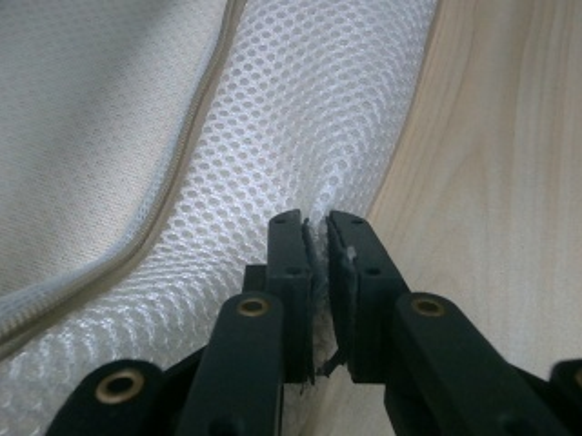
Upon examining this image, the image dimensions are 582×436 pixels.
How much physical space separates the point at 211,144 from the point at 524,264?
101mm

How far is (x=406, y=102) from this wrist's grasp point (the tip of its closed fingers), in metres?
0.053

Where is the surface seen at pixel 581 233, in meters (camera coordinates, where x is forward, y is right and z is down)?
(0.128, 0.093, 0.005)

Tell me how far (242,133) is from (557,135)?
4.47 inches

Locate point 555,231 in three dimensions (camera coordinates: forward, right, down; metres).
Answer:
(0.128, 0.085, 0.004)

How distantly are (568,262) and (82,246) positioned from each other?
141mm

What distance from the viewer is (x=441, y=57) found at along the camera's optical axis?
15.1 centimetres

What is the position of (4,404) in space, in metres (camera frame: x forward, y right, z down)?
(0.084, -0.062, 0.041)

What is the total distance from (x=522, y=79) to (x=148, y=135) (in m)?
0.138

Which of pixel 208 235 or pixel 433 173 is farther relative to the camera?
pixel 433 173

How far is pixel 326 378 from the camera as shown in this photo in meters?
0.088

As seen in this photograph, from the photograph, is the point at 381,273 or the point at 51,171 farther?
the point at 51,171

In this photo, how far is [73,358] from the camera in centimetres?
8.8

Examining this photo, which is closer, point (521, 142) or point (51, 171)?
point (51, 171)

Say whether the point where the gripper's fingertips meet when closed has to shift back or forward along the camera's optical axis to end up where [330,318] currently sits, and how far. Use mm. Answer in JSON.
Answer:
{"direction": "back", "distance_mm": 22}

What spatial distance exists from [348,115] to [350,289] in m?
0.054

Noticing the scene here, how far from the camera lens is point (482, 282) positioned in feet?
0.390

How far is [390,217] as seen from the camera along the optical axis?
118mm

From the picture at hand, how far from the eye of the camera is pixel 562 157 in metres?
0.139

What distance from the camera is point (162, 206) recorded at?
0.336 feet

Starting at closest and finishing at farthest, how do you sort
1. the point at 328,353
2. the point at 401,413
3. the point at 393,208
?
the point at 401,413, the point at 328,353, the point at 393,208

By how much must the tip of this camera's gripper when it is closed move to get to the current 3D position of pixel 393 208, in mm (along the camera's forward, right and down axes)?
(5, 23, -11)

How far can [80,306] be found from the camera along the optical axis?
9.2cm

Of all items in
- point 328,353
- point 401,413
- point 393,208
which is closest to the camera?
point 401,413

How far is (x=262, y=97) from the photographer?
11.5 centimetres

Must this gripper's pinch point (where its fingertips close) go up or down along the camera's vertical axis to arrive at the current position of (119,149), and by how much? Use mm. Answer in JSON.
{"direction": "up", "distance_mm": 27}
